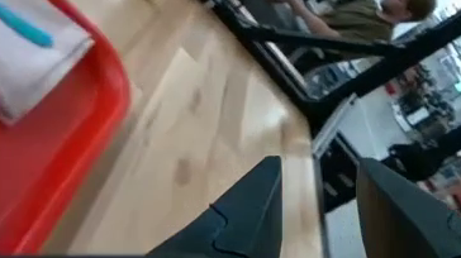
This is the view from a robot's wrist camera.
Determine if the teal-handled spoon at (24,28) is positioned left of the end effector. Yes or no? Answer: yes
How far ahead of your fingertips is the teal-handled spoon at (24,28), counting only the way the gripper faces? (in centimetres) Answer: 21.7 centimetres
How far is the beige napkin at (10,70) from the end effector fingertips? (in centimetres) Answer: 25.7 centimetres
